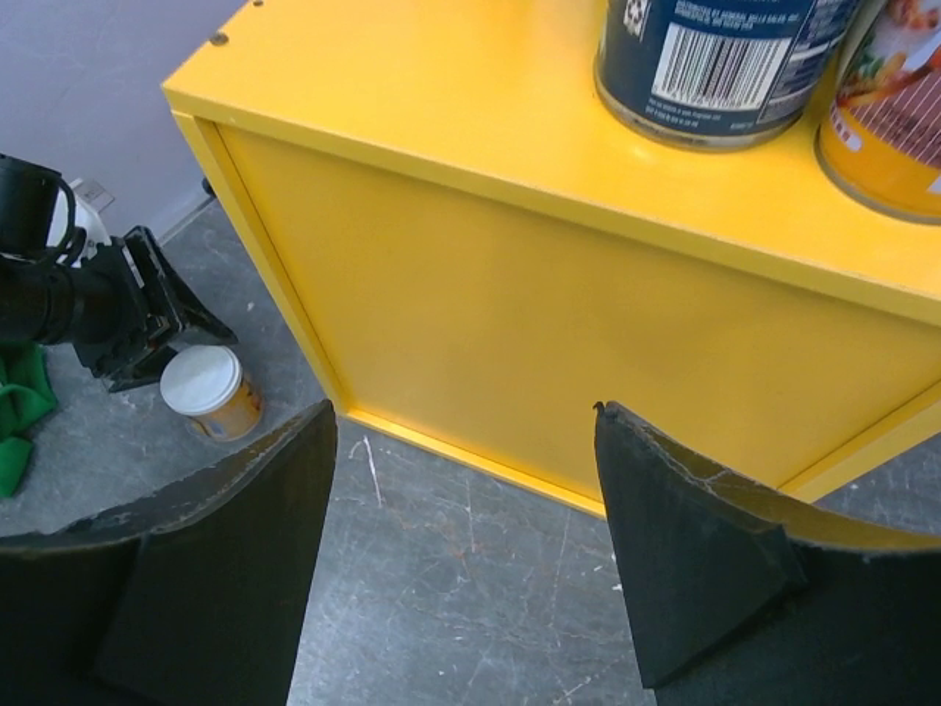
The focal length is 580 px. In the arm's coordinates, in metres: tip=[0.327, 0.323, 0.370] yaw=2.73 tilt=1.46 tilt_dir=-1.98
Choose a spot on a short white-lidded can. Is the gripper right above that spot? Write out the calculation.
Short white-lidded can: pixel (208, 389)
Going straight down, the gripper lands at: (478, 619)
Gap right in the image ≈ -0.220 m
Gap up in the image ≈ 0.165 m
Image right, in the arm's axes = (cos(yaw), sin(yaw)) = (cos(2.73), sin(2.73)) = (-0.916, 0.400)
Image up, in the arm's axes = (-sin(yaw), cos(yaw)) = (-0.400, -0.916)
Move = gap right × image right + gap up × image up = -0.220 × (-0.916, 0.400) + 0.165 × (-0.400, -0.916) = (0.136, -0.239) m
Target = tip + move = (0.327, 0.323) + (0.136, -0.239) = (0.463, 0.084) m
Distance to move = √(0.136² + (-0.239)²) = 0.275 m
Lined up (within 0.02 m)? 0.275 ≥ 0.02, so no
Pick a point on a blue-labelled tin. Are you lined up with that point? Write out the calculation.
Blue-labelled tin: pixel (707, 74)
Going straight down, the gripper lands at: (478, 619)
Gap right in the image ≈ 0.081 m
Gap up in the image ≈ 0.111 m
Image right, in the arm's axes = (cos(yaw), sin(yaw)) = (cos(2.73), sin(2.73)) = (-0.916, 0.400)
Image up, in the arm's axes = (-sin(yaw), cos(yaw)) = (-0.400, -0.916)
Move = gap right × image right + gap up × image up = 0.081 × (-0.916, 0.400) + 0.111 × (-0.400, -0.916) = (-0.119, -0.069) m
Target = tip + move = (0.327, 0.323) + (-0.119, -0.069) = (0.208, 0.254) m
Distance to move = √((-0.119)² + (-0.069)²) = 0.138 m
Lined up (within 0.02 m)? 0.138 ≥ 0.02, so no
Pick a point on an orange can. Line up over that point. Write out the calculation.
Orange can: pixel (879, 131)
Going straight down, the gripper lands at: (478, 619)
Gap right in the image ≈ 0.134 m
Gap up in the image ≈ 0.091 m
Image right, in the arm's axes = (cos(yaw), sin(yaw)) = (cos(2.73), sin(2.73)) = (-0.916, 0.400)
Image up, in the arm's axes = (-sin(yaw), cos(yaw)) = (-0.400, -0.916)
Move = gap right × image right + gap up × image up = 0.134 × (-0.916, 0.400) + 0.091 × (-0.400, -0.916) = (-0.159, -0.030) m
Target = tip + move = (0.327, 0.323) + (-0.159, -0.030) = (0.168, 0.293) m
Distance to move = √((-0.159)² + (-0.030)²) = 0.162 m
Already lined up (within 0.02 m)? 0.162 ≥ 0.02, so no
